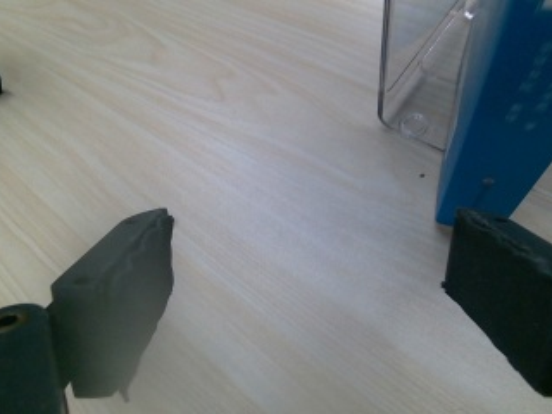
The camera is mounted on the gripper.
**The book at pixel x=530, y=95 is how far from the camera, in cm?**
Somewhere near 9.9cm.

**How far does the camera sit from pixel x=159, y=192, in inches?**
About 9.4in.

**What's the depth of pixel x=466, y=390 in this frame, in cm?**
Depth: 15.6cm.

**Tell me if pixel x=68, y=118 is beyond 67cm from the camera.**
nope

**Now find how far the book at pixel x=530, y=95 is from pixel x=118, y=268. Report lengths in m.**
Roughly 0.110m in a straight line.

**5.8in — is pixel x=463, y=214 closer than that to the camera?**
yep

